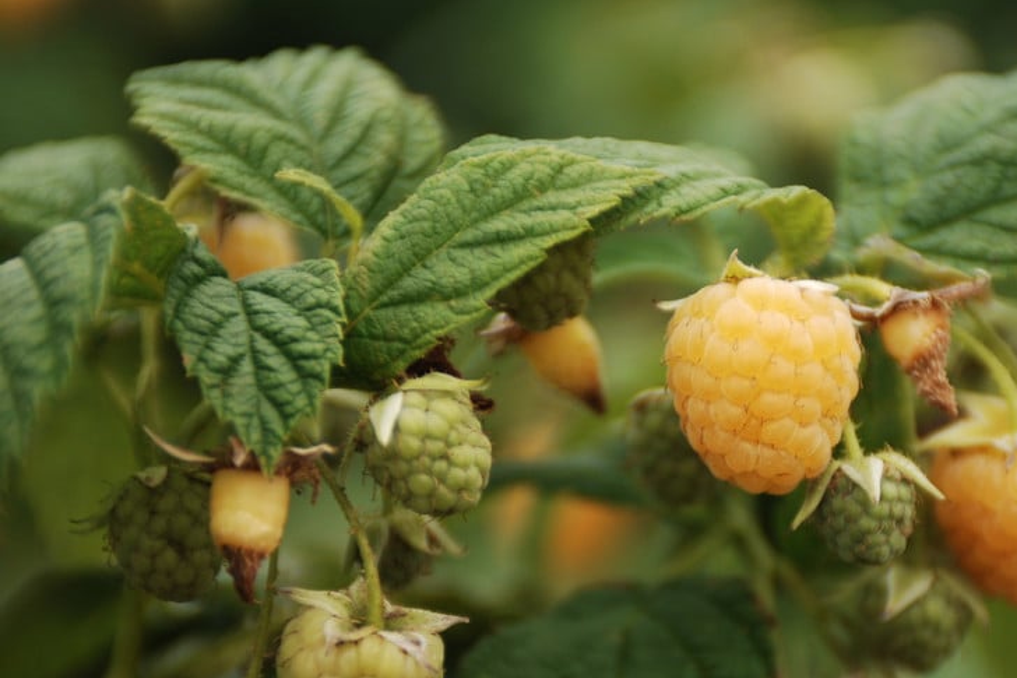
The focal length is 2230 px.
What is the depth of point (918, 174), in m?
0.267
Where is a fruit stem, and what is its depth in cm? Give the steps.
Pixel: (361, 541)
Edge pixels: (322, 460), (382, 626)
Size in pixels = sqrt((382 - 322)^2 + (626 - 460)^2) = 177 px
Actual size: about 1.8 cm
Distance = focal length * actual size / size in pixels = 2230 * 1.8 / 177 = 22.7 cm
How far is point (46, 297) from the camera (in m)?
0.214
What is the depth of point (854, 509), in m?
0.232
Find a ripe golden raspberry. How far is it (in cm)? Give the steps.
Pixel: (763, 379)
Edge pixels: (755, 280), (771, 491)
Size in pixels = sqrt((771 - 755)^2 + (491 - 280)^2) = 212 px
Actual size: about 2.2 cm
Distance = focal length * actual size / size in pixels = 2230 * 2.2 / 212 = 23.1 cm
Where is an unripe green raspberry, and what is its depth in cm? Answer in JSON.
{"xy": [356, 675], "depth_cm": 21.9}
